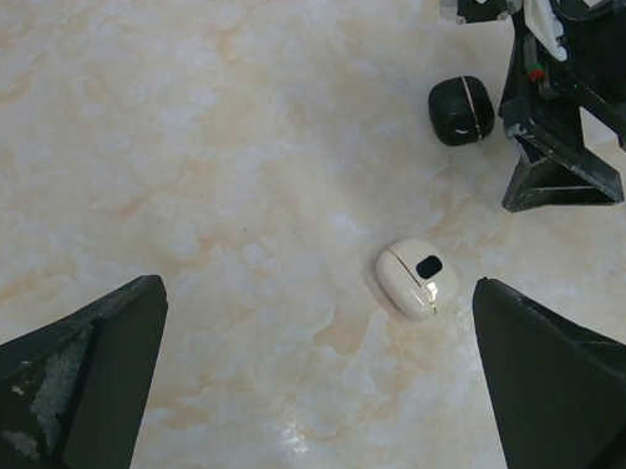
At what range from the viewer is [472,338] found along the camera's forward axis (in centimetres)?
36.4

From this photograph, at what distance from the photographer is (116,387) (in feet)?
0.385

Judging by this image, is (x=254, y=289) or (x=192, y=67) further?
(x=192, y=67)

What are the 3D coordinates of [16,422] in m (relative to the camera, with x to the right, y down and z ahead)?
(-0.044, 0.028, 0.080)

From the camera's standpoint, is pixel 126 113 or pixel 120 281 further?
pixel 126 113

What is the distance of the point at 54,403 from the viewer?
0.091 metres

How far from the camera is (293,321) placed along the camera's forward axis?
35.7cm

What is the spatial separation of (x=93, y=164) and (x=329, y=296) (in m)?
0.191

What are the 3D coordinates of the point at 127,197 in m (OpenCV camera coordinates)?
(-0.130, -0.026, 0.376)

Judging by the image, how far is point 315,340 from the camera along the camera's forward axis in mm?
355

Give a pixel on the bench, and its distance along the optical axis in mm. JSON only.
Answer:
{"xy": [90, 112], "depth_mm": 395}

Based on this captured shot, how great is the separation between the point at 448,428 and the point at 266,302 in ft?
0.465

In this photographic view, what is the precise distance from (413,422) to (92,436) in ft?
0.894

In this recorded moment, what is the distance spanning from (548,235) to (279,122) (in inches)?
8.55

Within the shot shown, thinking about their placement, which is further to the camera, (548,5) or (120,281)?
(120,281)

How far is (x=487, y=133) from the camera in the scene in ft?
1.306

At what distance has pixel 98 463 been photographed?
10.9 cm

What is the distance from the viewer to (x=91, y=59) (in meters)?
0.411
